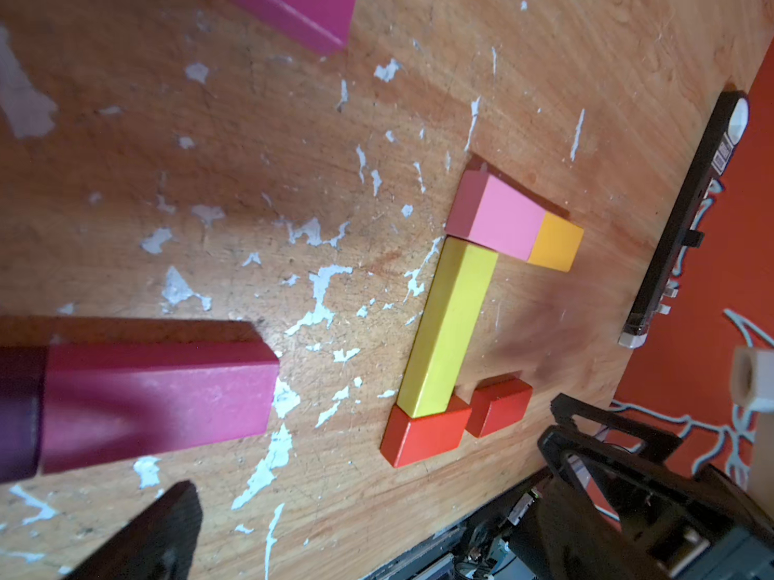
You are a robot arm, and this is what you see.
- Q: in the gripper's own frame, how should the end effector translate to align with the matte magenta block at (132,398)? Answer in centimeters. A rough figure will do.
- 6 centimeters to the left; 2 centimeters up
- Give me the in-plane correction for aiming the gripper at the long yellow block at (467,262). Answer in centimeters. A rough figure will do.
- 5 centimeters to the right; 3 centimeters up
- what sideways move puts the gripper in line with the orange block at (416,439)? Answer in centimeters. A rough figure will do.
- 3 centimeters to the right
- Are my finger tips less than 10 centimeters off from the red block at (499,403)? (Y/N)
- N
- What forward advance puts the fingertips level with the orange block at (416,439)? Answer in centimeters. A rough figure will do.
- 8 centimeters
- Please estimate how far the long yellow block at (467,262) lies ahead of the gripper tips along its pointing axis. Answer in centimeters. A rough figure will do.
- 9 centimeters
- How much more must the gripper move forward for its fingers to be level with the matte magenta block at (132,398)? Answer in centimeters. A rough figure will do.
- 1 centimeter
